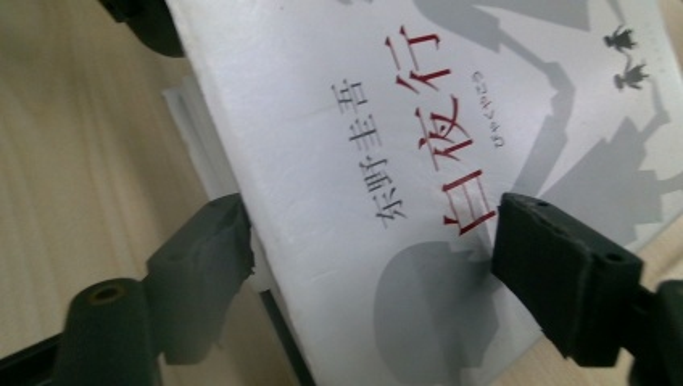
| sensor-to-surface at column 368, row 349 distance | 76 millimeters |
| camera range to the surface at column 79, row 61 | 150 millimeters |
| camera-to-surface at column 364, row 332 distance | 77 millimeters |
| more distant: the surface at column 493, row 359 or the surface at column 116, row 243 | the surface at column 116, row 243 |
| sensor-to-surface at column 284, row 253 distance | 73 millimeters |
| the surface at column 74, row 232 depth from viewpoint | 122 millimeters |
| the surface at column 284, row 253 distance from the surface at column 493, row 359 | 62 millimeters |
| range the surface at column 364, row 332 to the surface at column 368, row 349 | 4 millimeters |
